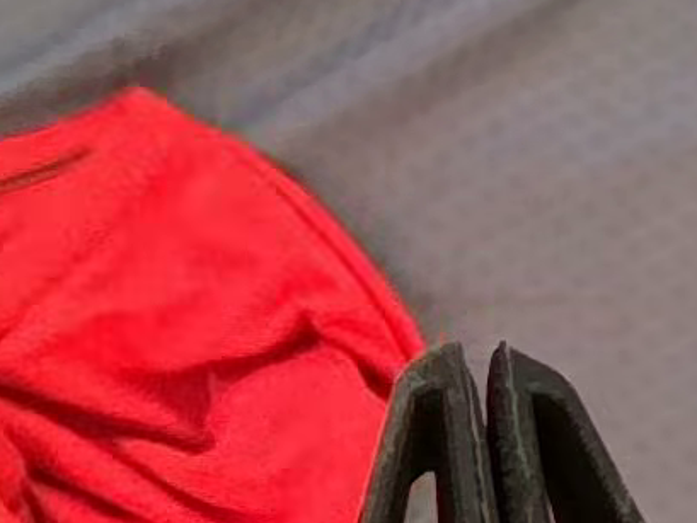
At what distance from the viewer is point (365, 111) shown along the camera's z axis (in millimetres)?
287

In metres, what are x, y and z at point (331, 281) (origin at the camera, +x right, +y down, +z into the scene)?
(-0.004, 0.005, 0.249)

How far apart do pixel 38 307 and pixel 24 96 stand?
6.4cm

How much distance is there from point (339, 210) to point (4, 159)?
8.3cm

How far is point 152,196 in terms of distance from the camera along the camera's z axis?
10.00 inches

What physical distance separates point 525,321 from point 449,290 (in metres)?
0.02

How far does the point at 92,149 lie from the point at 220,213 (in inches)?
1.36

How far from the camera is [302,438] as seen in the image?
24.2cm

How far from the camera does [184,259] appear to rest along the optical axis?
0.25 meters

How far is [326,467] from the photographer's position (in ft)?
0.79

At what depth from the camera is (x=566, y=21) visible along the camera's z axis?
30.0 cm

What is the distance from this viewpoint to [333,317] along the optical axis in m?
0.25

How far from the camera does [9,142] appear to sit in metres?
0.28

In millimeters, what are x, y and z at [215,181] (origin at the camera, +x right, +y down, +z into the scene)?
(-30, -18, 256)

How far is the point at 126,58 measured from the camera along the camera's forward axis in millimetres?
288

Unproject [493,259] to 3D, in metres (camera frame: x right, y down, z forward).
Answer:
(0.038, 0.000, 0.290)
